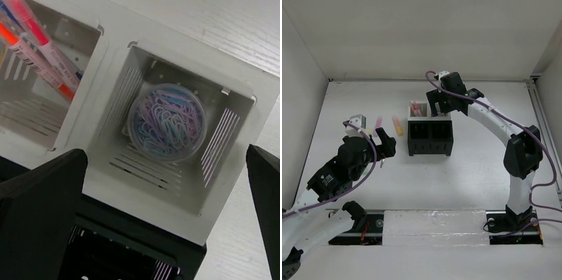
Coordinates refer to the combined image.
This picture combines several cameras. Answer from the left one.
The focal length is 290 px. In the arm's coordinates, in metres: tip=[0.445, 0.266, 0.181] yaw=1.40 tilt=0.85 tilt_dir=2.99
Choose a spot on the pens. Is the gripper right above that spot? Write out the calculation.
Pens: at (11, 17)
Going straight down, the gripper lands at: (170, 138)
Offset right in the image ≈ -0.090 m
Offset up in the image ≈ 0.076 m
Image right, in the arm's axes = (cos(yaw), sin(yaw)) = (cos(1.40), sin(1.40)) = (0.170, 0.985)
Image up, in the arm's axes = (-sin(yaw), cos(yaw)) = (-0.985, 0.170)
Move = offset right × image right + offset up × image up = -0.090 × (0.170, 0.985) + 0.076 × (-0.985, 0.170) = (-0.090, -0.076) m
Goal = tip + move = (0.445, 0.266) + (-0.090, -0.076) = (0.355, 0.190) m
Distance to move = √((-0.090)² + (-0.076)²) = 0.118 m
Lined up (within 0.02 m)? 0.118 ≥ 0.02, so no
